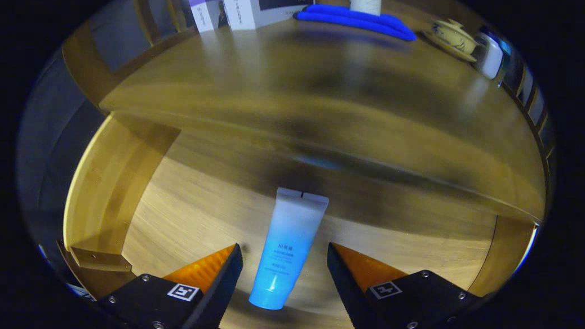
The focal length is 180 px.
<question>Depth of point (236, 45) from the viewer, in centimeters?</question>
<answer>roughly 10.4 centimeters</answer>
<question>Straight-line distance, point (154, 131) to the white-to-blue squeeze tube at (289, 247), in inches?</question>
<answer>roughly 7.5 inches</answer>
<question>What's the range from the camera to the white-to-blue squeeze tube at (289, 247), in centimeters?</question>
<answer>roughly 10.6 centimeters</answer>
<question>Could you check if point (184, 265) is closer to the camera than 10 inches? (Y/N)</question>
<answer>Y</answer>
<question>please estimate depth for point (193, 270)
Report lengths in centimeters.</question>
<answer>roughly 8.4 centimeters</answer>
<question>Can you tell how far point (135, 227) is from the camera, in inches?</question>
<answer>roughly 5.6 inches</answer>
